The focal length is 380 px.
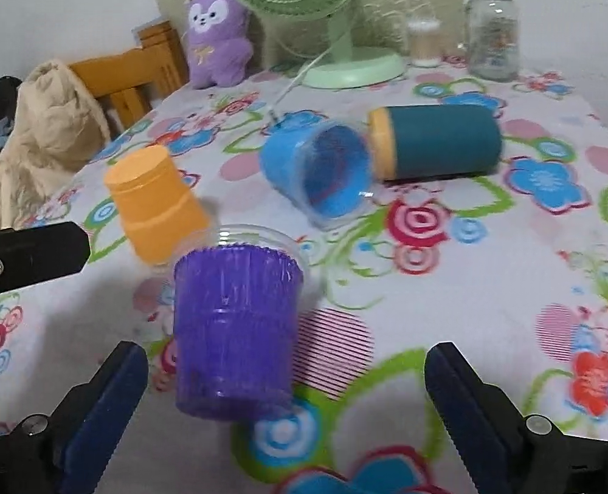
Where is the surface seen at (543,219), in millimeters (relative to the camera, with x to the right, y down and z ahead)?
(180, -20, 239)

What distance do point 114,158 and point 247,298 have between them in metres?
0.43

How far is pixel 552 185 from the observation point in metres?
0.27

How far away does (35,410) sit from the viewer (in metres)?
0.19

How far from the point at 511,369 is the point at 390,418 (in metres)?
0.07

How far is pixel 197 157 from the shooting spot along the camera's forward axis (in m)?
0.41

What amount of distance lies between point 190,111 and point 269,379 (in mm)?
514

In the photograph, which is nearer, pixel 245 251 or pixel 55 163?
pixel 245 251

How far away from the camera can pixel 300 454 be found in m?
0.16

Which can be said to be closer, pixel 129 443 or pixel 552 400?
pixel 552 400

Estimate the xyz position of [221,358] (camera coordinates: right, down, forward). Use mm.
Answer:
(-33, 46, 145)

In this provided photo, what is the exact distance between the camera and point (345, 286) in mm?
233

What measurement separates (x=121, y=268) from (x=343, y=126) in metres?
0.21

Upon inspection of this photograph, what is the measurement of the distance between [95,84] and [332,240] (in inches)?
32.32

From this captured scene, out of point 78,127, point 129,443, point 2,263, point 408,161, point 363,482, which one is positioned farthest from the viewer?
point 78,127

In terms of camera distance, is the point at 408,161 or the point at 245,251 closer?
the point at 245,251

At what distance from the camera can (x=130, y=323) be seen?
240 mm

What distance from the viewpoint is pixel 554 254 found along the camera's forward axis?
213 mm

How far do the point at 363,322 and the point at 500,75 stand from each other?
0.44m

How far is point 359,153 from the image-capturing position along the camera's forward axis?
28.0 cm

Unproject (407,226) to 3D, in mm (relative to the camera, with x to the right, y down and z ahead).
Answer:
(74, -15, 262)

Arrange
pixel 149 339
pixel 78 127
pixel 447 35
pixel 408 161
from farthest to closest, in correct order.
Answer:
pixel 78 127
pixel 447 35
pixel 408 161
pixel 149 339

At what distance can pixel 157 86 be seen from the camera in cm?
72.0
